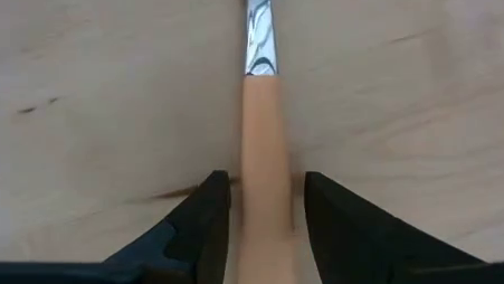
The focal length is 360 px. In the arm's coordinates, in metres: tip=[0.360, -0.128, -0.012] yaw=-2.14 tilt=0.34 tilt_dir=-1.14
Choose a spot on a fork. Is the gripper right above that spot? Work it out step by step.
Fork: pixel (265, 123)
Going straight down, the gripper lands at: (261, 189)
Error right in the image ≈ 0.000 m
Error up in the image ≈ 0.021 m
Image right, in the arm's axes = (cos(yaw), sin(yaw)) = (cos(-2.14), sin(-2.14)) = (-0.539, -0.842)
Image up, in the arm's axes = (-sin(yaw), cos(yaw)) = (0.842, -0.539)
Move = error right × image right + error up × image up = 0.000 × (-0.539, -0.842) + 0.021 × (0.842, -0.539) = (0.018, -0.011) m
New position = tip + move = (0.360, -0.128) + (0.018, -0.011) = (0.378, -0.139) m
Distance to move = √(0.018² + (-0.011)²) = 0.021 m
Lined up (within 0.02 m)? 0.021 ≥ 0.02, so no
